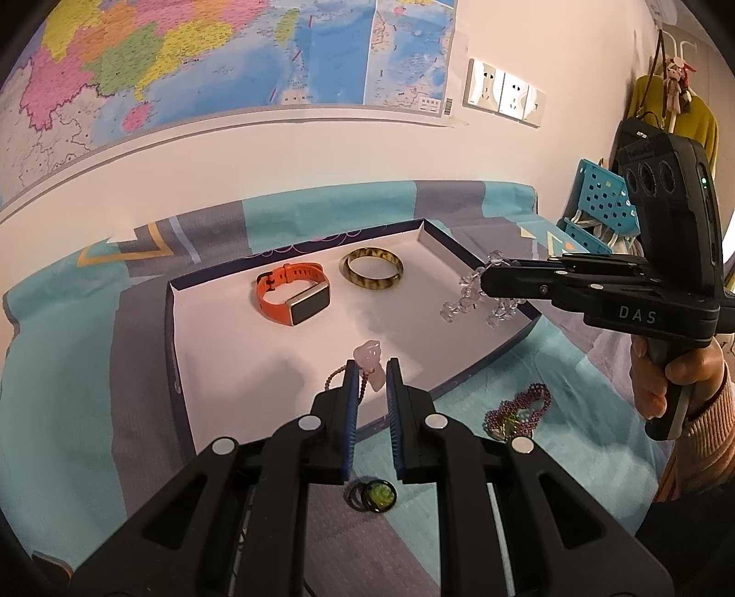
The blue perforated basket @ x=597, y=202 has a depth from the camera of 62.8 cm.
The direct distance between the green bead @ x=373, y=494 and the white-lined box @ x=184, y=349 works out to 17.8 cm.
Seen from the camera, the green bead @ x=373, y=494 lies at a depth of 13.3 cm.
